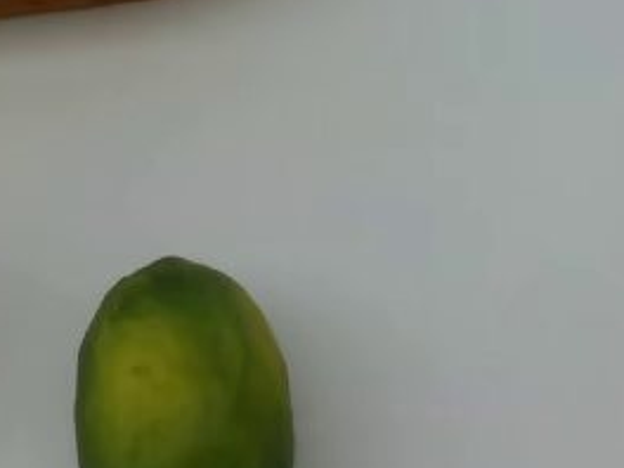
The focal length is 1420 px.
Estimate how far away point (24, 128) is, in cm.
50.9
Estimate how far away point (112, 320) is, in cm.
38.1
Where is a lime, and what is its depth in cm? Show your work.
Location: (183, 405)
Opposite edges: (76, 410), (291, 410)
Size in the image = 291 - 76 = 215 px
Physical size: about 5.6 cm
Depth = focal length * physical size / size in the image = 1420 * 5.6 / 215 = 37.0 cm
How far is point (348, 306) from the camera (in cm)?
44.4
